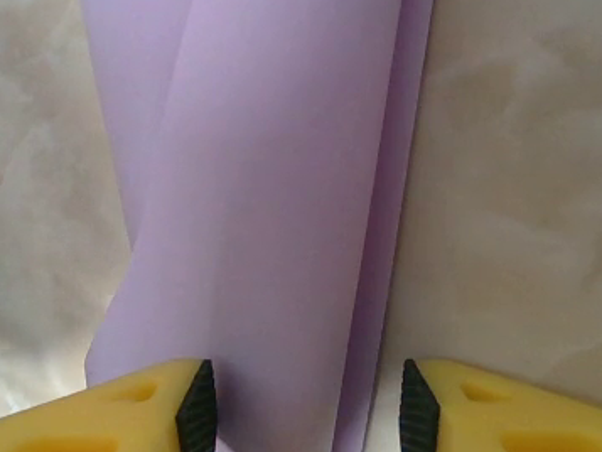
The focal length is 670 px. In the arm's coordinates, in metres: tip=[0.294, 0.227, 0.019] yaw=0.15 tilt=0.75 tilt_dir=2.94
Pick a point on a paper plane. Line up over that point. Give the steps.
Paper plane: at (290, 150)
Where the gripper would land: (311, 391)
Offset right in the picture ≈ 0.002 m
Offset up in the picture ≈ 0.035 m
Picture right, in the arm's axes = (cos(yaw), sin(yaw)) = (cos(0.15), sin(0.15)) = (0.989, 0.149)
Picture up, in the arm's axes = (-sin(yaw), cos(yaw)) = (-0.149, 0.989)
Move = offset right * picture right + offset up * picture up = 0.002 * (0.989, 0.149) + 0.035 * (-0.149, 0.989) = (-0.003, 0.035) m
Goal = tip + move = (0.294, 0.227) + (-0.003, 0.035) = (0.291, 0.262) m
Distance to move = sqrt((-0.003)^2 + 0.035^2) = 0.035 m
Already lined up (within 0.02 m)? 0.035 >= 0.02, so no
